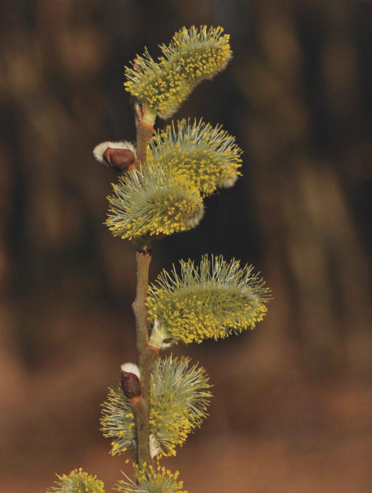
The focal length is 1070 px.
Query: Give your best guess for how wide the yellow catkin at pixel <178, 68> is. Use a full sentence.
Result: The breadth of the yellow catkin at pixel <178, 68> is about 15 millimetres.
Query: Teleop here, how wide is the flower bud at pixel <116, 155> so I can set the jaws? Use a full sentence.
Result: The real-world width of the flower bud at pixel <116, 155> is close to 8 millimetres.
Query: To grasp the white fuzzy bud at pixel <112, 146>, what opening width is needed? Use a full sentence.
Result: The white fuzzy bud at pixel <112, 146> has a width of 7 millimetres.
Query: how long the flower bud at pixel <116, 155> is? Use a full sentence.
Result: In the real world, the longest dimension of the flower bud at pixel <116, 155> is about 12 millimetres.
